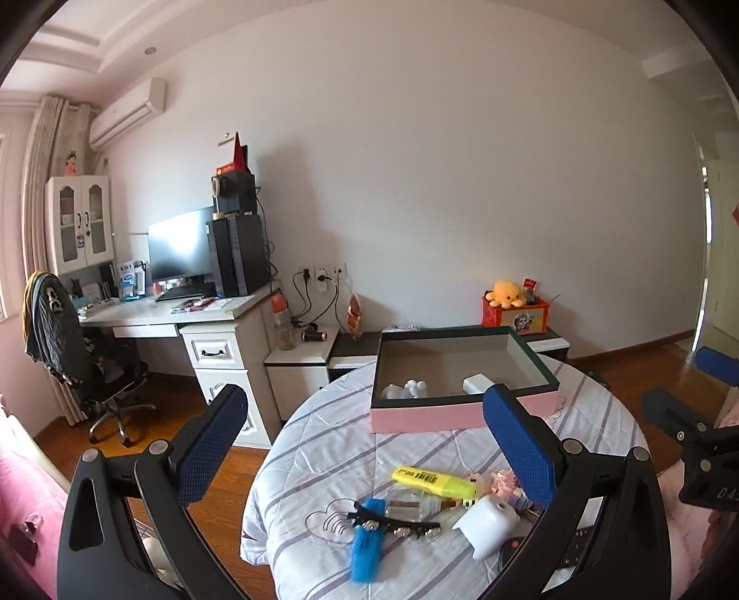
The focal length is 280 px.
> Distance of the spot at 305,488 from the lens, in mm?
279
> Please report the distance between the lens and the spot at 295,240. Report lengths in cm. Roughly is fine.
145
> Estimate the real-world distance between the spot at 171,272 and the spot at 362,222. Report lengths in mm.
1137
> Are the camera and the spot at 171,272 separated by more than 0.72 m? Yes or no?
yes
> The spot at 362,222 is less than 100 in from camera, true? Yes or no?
yes
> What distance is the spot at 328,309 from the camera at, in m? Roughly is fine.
1.52
